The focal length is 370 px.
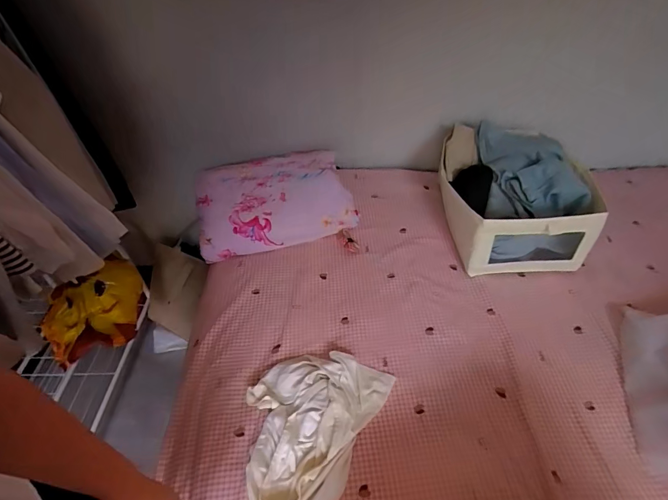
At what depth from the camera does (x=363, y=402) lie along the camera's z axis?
0.656m

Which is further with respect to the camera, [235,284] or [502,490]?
[235,284]

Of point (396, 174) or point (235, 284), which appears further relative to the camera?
point (396, 174)

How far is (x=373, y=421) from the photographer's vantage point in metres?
0.638

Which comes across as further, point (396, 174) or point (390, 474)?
point (396, 174)

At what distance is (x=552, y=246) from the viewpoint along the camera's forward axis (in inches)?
32.20

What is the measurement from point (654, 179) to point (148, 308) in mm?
1781

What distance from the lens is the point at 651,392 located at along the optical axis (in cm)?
65.1

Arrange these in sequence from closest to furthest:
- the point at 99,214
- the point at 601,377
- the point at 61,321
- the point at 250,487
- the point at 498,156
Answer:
the point at 250,487 → the point at 601,377 → the point at 99,214 → the point at 498,156 → the point at 61,321

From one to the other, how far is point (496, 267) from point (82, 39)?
1111mm

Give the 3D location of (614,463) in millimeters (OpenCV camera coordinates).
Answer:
(455, 346, 596)

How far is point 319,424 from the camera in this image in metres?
0.615

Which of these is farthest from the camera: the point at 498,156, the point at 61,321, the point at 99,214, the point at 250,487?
the point at 61,321

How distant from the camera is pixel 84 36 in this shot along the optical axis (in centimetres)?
85.9

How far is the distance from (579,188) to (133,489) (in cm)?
99.2

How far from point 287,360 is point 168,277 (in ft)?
2.590

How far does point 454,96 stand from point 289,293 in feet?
1.998

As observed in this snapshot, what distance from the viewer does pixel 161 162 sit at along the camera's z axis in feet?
4.074

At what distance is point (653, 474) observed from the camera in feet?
1.917

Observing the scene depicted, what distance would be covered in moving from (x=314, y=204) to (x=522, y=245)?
1.644ft

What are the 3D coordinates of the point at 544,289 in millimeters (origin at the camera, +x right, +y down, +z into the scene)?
(483, 90, 844)

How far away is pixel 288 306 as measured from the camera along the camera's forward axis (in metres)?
0.813

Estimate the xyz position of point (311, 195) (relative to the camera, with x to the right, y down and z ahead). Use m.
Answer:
(-0.059, -0.143, 0.952)
